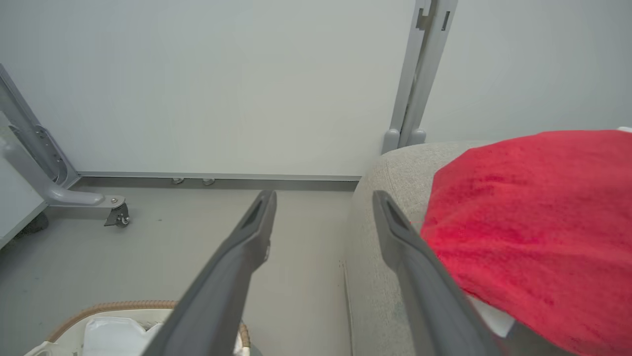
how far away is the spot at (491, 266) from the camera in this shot about 13.7 cm
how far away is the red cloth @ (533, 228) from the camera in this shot about 13.5 cm
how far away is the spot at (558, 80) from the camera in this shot about 56.0 cm
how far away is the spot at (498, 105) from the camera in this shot about 61.5 cm
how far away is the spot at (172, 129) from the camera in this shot about 67.4 cm
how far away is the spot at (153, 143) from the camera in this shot about 70.3 cm
